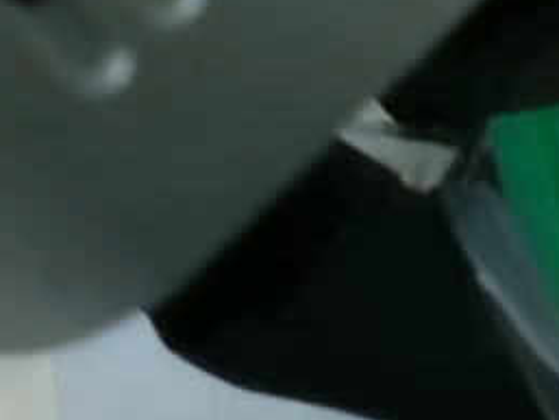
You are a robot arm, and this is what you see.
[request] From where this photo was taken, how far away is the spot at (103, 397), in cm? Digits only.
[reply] 34.2
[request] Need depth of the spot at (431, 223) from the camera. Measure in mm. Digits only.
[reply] 118
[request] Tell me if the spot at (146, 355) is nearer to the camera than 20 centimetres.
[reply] No
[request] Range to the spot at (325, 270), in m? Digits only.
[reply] 0.117
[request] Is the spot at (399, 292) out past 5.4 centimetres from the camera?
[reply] Yes
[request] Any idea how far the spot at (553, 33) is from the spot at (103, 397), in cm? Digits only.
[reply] 24.7
